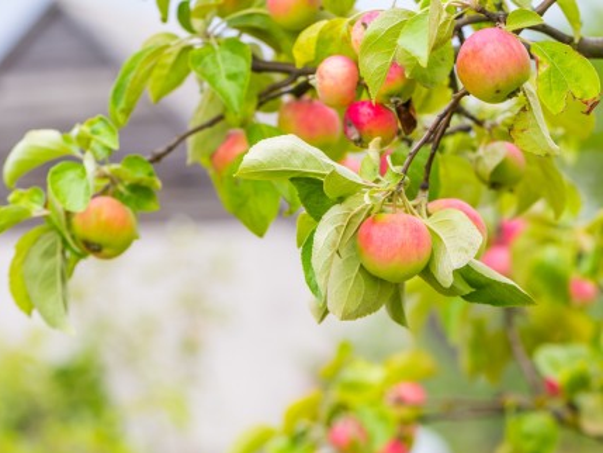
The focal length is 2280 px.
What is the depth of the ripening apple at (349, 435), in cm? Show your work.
Edges: (328, 441), (361, 425)
Actual size ≈ 4.3 cm
Size in pixels = sqrt((361 - 328)^2 + (441 - 425)^2) = 37 px
Depth = focal length * actual size / size in pixels = 2280 * 4.3 / 37 = 265.0 cm
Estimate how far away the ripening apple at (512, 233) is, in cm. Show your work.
Edges: (498, 227), (526, 227)
Actual size ≈ 3.6 cm
Size in pixels = 526 - 498 = 28 px
Depth = focal length * actual size / size in pixels = 2280 * 3.6 / 28 = 293.1 cm
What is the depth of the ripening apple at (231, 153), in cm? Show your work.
Edges: (211, 164), (245, 134)
Actual size ≈ 4.2 cm
Size in pixels = sqrt((245 - 211)^2 + (164 - 134)^2) = 45 px
Depth = focal length * actual size / size in pixels = 2280 * 4.2 / 45 = 212.8 cm
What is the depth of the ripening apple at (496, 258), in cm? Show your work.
Edges: (500, 244), (501, 274)
Actual size ≈ 3.6 cm
Size in pixels = sqrt((501 - 500)^2 + (274 - 244)^2) = 30 px
Depth = focal length * actual size / size in pixels = 2280 * 3.6 / 30 = 273.6 cm
